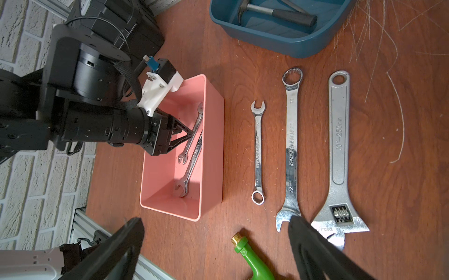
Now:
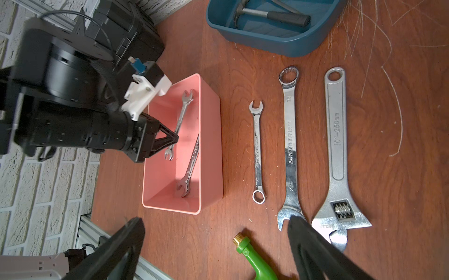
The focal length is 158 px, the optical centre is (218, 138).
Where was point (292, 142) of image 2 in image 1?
[293, 145]
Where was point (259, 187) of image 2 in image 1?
[258, 188]
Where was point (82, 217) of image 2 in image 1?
[77, 210]
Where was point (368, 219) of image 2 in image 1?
[366, 224]
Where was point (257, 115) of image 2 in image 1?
[259, 115]
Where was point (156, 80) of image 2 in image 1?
moved
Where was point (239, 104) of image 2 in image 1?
[240, 104]
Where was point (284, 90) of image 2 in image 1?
[287, 92]
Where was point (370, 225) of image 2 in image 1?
[367, 229]
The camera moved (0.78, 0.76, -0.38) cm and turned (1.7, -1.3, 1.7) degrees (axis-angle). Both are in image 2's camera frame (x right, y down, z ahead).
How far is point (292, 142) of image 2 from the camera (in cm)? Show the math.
Same point in image 1: (293, 145)
Lens distortion: small
With the camera's turn undone = (293, 145) rotated by (-1.7, 1.3, -1.7) degrees = (298, 147)
Parallax in x = 298 - 292 = 6 px, too small to triangulate
Depth ≈ 25.7 cm
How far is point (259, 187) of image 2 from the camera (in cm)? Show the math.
Same point in image 1: (258, 188)
Lens distortion: small
With the camera's turn undone = (258, 188) rotated by (-1.7, 1.3, -1.7) degrees = (264, 192)
Parallax in x = 264 - 259 = 5 px, too small to triangulate
Depth ≈ 27.8 cm
